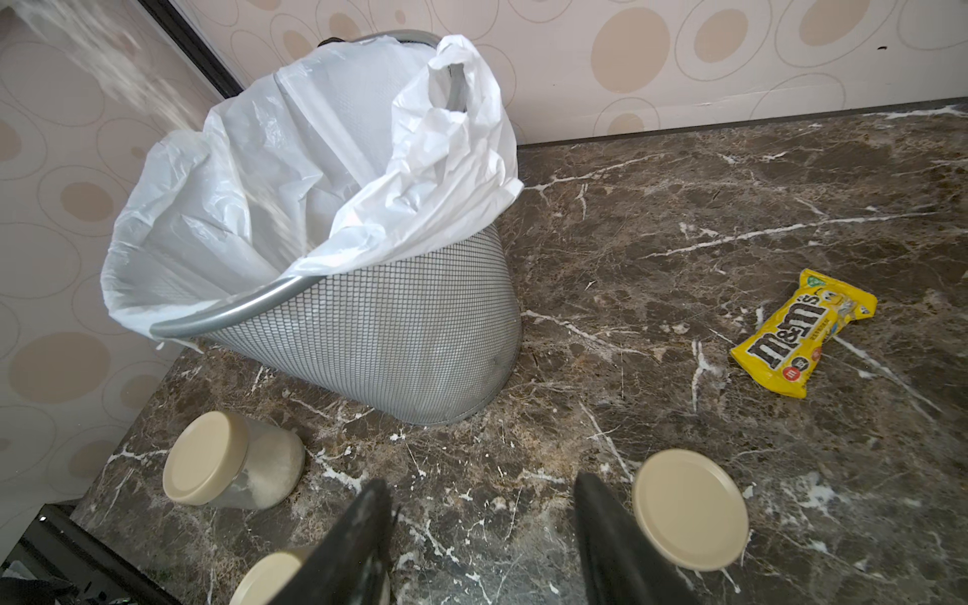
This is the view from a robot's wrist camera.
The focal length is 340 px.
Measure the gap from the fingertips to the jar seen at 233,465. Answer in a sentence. Right now, the jar seen at 233,465 is 14.2 in from the gripper tips.
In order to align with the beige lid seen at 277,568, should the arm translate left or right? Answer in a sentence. From the hand's current position, the beige lid seen at 277,568 is to the left.
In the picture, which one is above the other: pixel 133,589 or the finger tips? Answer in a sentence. The finger tips appear above pixel 133,589 in the picture.
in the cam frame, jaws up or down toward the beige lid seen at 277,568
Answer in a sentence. For the fingers to point right at the beige lid seen at 277,568, the wrist-cam view says move down.
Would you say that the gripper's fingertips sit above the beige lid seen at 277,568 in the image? Yes.
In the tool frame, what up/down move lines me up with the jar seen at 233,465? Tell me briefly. The gripper should go 7.8 in down.
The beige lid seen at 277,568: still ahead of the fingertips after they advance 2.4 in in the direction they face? yes
